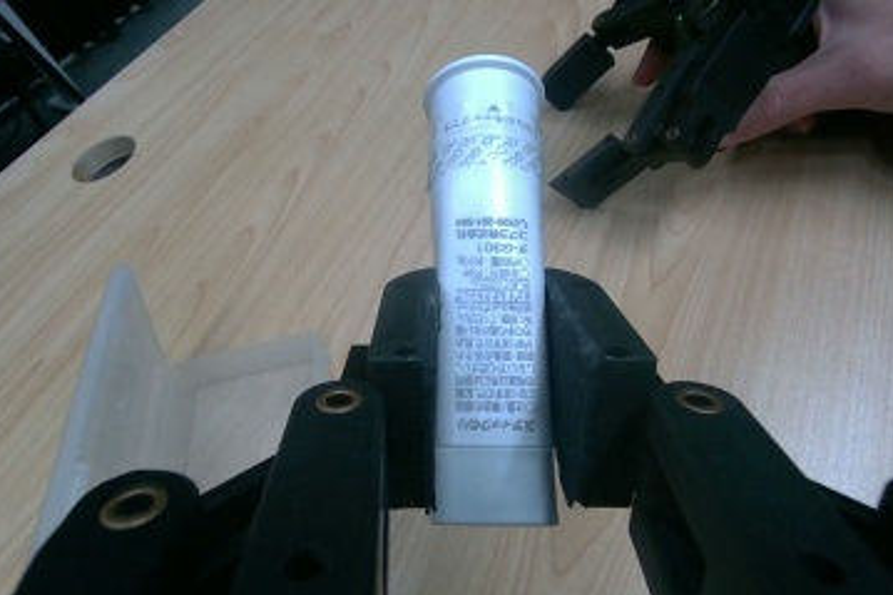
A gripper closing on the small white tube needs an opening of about 1.9 cm.
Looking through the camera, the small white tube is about 8.9 cm away.
